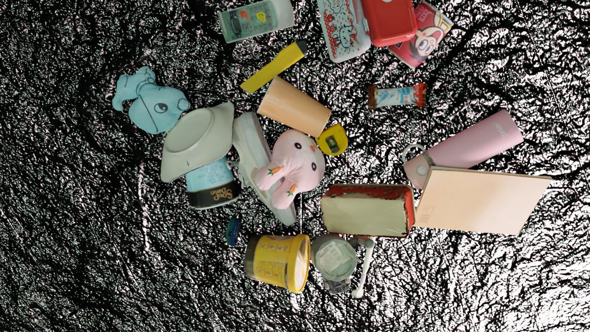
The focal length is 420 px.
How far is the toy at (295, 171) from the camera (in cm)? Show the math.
Edge pixels: (258, 188), (314, 141)
True size ≈ 13.6 cm
Apparent size = √((314 - 258)² + (188 - 141)²) = 73 px
Distance = focal length × true size / apparent size = 420 × 13.6 / 73 = 78.2 cm
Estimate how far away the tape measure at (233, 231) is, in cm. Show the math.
Edge pixels: (236, 217), (229, 245)
True size ≈ 6.2 cm
Apparent size = √((236 - 229)² + (245 - 217)²) = 29 px
Distance = focal length × true size / apparent size = 420 × 6.2 / 29 = 89.8 cm
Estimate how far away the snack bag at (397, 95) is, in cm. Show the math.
Edge pixels: (368, 98), (426, 95)
True size ≈ 10.5 cm
Apparent size = √((426 - 368)² + (98 - 95)²) = 58 px
Distance = focal length × true size / apparent size = 420 × 10.5 / 58 = 76.0 cm
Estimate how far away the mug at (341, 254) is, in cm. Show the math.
Edge pixels: (310, 248), (372, 248)
True size ≈ 12.2 cm
Apparent size = 372 - 310 = 62 px
Distance = focal length × true size / apparent size = 420 × 12.2 / 62 = 82.6 cm
